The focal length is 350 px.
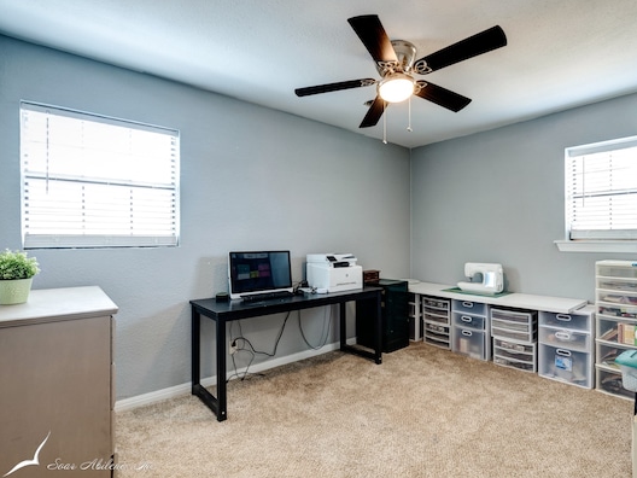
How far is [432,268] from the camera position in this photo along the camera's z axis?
4.36 metres

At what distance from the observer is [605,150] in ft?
9.77

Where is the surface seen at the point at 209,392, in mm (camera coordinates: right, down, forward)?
(-793, 1134, 2617)

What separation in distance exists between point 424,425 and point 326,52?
8.19 feet

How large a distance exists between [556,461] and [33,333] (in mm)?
2572

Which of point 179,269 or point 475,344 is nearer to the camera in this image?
point 179,269

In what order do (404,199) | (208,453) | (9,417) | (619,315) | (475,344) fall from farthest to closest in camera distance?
(404,199) > (475,344) > (619,315) > (208,453) > (9,417)

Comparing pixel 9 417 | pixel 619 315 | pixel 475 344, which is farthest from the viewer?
pixel 475 344

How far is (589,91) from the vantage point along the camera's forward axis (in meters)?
2.73

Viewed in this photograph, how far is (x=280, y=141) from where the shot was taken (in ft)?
11.1

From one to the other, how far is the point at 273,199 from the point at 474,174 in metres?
2.34

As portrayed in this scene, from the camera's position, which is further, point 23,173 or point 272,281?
point 272,281

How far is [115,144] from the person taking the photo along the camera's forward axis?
262 cm

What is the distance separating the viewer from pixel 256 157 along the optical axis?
3.24 meters

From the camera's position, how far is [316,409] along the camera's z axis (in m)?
2.46

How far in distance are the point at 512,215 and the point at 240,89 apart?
2.95 metres

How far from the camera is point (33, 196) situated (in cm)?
236

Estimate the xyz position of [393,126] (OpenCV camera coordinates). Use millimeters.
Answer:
(817, -1205, 3704)

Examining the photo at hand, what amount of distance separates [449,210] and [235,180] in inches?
101

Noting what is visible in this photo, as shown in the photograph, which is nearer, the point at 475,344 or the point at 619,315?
the point at 619,315

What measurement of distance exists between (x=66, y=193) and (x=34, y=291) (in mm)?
660

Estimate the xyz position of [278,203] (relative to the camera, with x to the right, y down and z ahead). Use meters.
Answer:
(-0.37, -0.34, 3.36)

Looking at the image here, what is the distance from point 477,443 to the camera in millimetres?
1967
